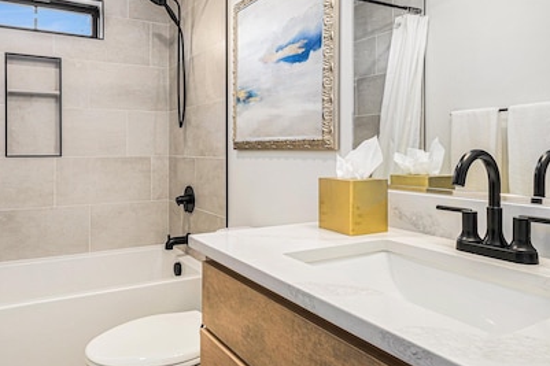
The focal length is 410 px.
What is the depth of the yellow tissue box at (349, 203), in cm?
112.5
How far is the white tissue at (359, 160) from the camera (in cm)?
118.2
